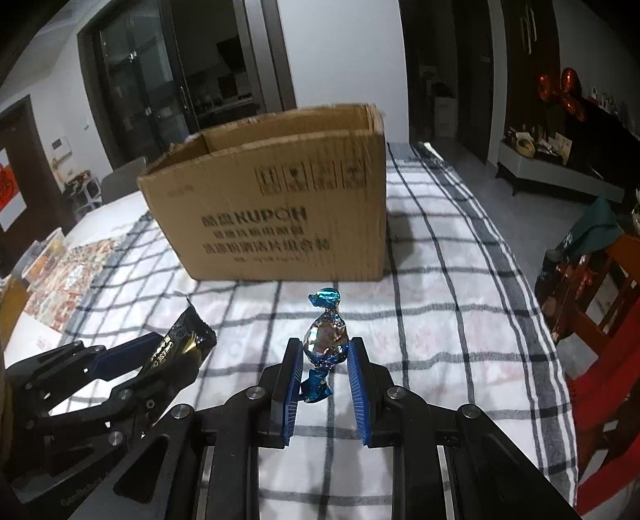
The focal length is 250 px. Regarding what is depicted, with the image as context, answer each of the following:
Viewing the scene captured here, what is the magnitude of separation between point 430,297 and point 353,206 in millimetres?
118

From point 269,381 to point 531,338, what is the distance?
0.774 feet

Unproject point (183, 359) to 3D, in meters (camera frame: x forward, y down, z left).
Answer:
(0.115, 0.052, 0.074)

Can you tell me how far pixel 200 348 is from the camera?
12.1cm

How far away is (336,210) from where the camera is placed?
0.196 metres

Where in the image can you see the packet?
[178, 342]

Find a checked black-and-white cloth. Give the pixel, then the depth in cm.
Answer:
[444,302], 21.9 cm

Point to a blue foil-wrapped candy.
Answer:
[325, 334]

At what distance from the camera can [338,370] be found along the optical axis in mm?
189

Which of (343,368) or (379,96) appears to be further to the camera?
(379,96)

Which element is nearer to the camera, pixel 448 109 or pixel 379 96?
pixel 379 96

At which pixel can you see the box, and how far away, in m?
(276, 212), 0.205 m

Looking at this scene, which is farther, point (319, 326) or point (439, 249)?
point (439, 249)

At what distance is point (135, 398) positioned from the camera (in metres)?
0.079

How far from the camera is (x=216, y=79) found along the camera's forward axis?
284.2 centimetres

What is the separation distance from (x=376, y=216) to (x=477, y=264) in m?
0.147

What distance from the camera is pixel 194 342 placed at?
0.402ft

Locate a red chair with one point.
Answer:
[607,323]

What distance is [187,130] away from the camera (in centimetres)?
137.2

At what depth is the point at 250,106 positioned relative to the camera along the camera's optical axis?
2818mm

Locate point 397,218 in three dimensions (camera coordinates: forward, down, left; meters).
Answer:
(0.328, -0.058, -0.105)

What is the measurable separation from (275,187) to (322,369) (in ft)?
0.447
